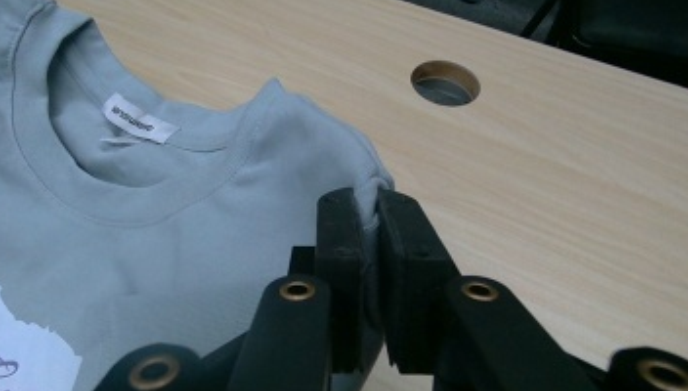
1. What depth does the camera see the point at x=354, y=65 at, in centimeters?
Around 31.6 centimeters.
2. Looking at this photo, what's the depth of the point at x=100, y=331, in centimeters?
Around 18.7 centimeters.
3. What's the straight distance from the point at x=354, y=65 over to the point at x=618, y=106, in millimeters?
Around 191 millimeters.
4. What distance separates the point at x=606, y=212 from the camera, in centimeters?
Around 25.4 centimeters.
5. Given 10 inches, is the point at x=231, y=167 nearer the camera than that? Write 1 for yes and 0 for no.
1
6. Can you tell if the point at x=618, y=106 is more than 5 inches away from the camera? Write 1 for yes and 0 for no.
1
